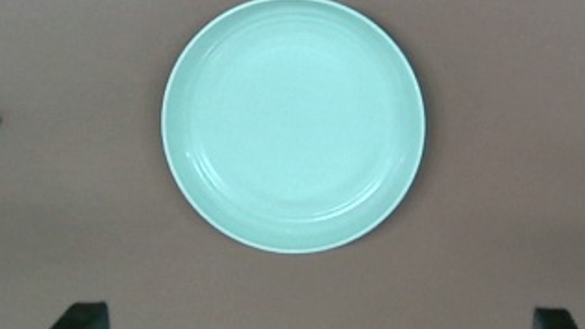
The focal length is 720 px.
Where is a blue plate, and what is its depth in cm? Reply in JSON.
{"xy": [293, 102], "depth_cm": 55.8}
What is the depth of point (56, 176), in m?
0.577
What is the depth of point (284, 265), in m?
0.579
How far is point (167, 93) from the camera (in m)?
0.539
